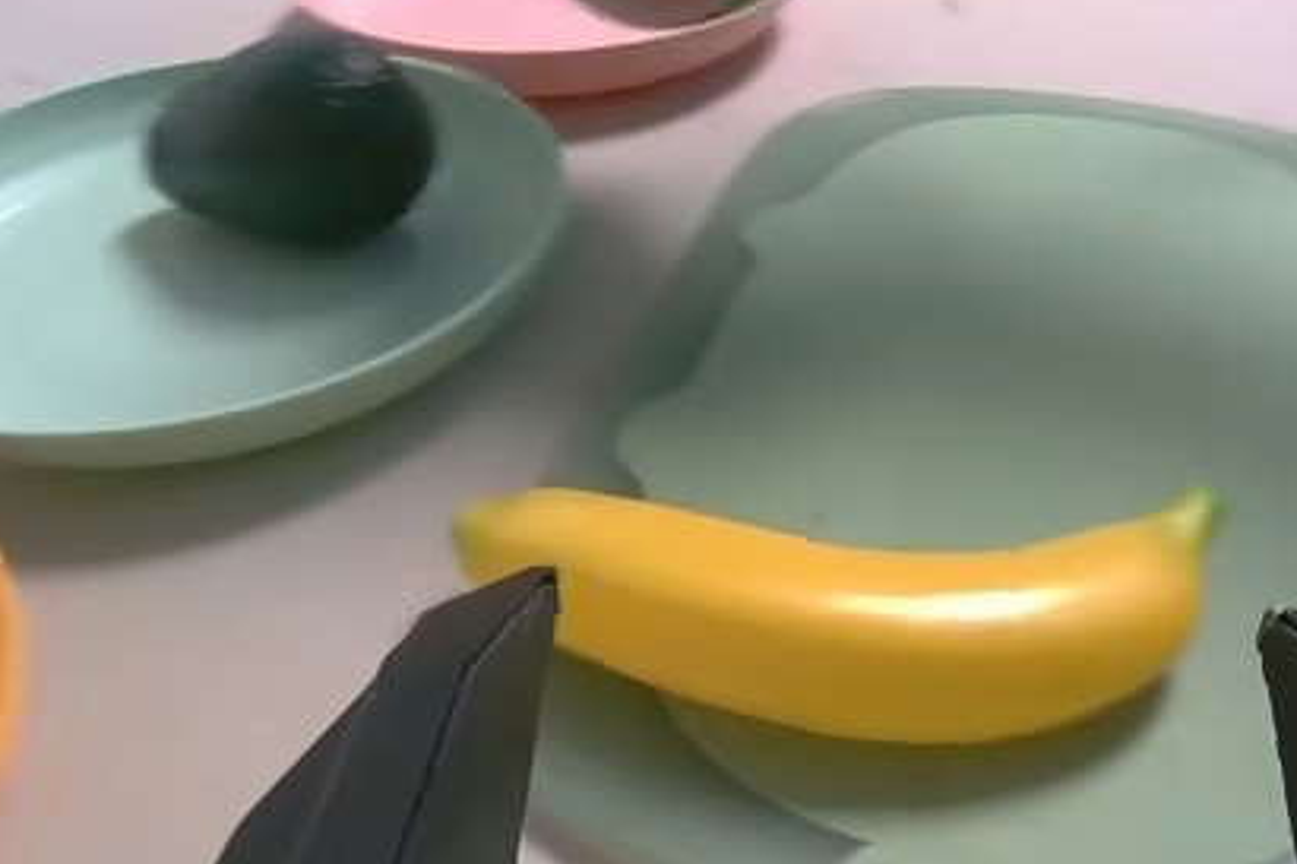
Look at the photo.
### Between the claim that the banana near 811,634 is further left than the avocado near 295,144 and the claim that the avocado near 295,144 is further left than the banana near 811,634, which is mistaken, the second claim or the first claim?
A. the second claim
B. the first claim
B.

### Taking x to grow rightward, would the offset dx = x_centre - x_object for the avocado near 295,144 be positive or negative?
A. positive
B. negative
A.

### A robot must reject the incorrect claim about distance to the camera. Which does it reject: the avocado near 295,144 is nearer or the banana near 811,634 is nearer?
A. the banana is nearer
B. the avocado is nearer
B.

